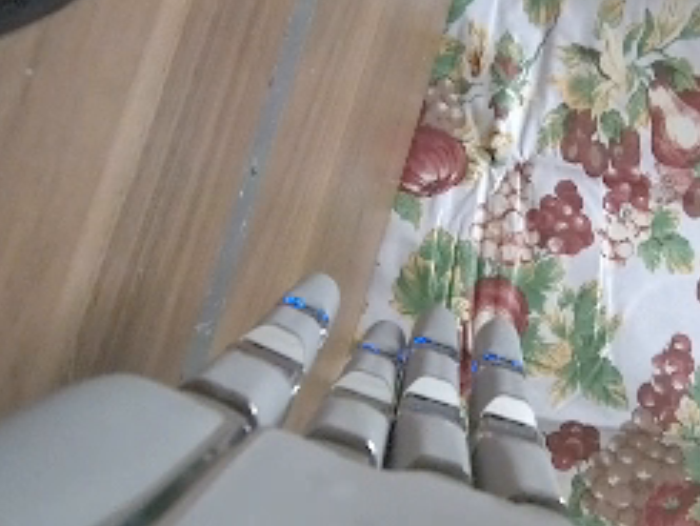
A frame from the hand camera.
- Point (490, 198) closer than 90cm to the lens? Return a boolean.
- true
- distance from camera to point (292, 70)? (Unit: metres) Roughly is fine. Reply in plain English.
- Point (292, 70) sits 0.28m from the camera.
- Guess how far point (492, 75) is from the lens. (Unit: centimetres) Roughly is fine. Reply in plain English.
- Measured from the camera, point (492, 75) is 53cm away.
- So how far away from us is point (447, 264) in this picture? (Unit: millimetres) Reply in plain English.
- Point (447, 264) lies at roughly 494mm from the camera.
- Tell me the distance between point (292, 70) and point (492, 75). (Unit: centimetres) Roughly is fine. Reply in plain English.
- Point (492, 75) lies at a distance from point (292, 70) of about 29cm.
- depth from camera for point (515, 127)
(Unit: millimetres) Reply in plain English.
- From the lens, point (515, 127) is about 519mm away.
